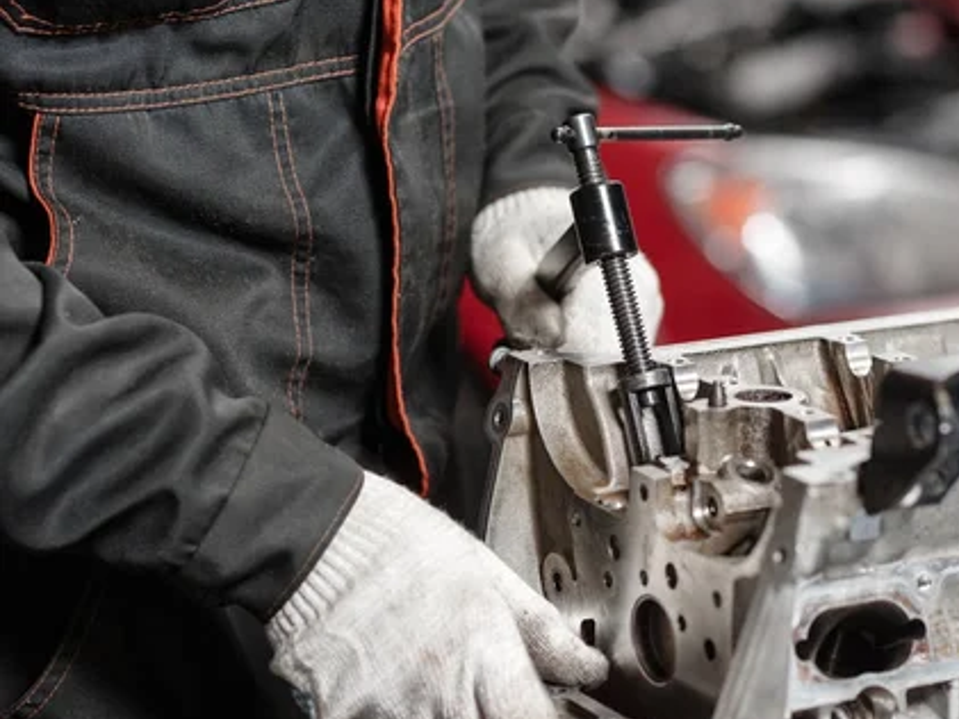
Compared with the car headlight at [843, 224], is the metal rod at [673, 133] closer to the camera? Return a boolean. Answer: true
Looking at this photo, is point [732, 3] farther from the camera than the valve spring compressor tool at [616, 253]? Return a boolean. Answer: true
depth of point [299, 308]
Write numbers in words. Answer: five feet
